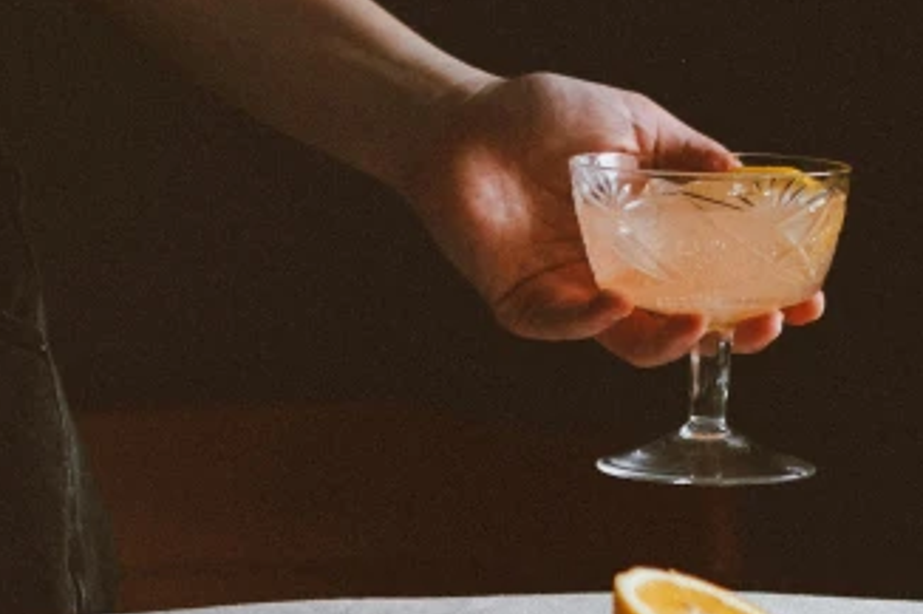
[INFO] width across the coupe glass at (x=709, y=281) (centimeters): 8.2
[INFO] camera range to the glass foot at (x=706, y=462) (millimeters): 1330
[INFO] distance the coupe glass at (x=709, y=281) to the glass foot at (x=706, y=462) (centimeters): 8.0
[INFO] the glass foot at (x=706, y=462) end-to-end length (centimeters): 7.7
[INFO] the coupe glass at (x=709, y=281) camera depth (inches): 54.0
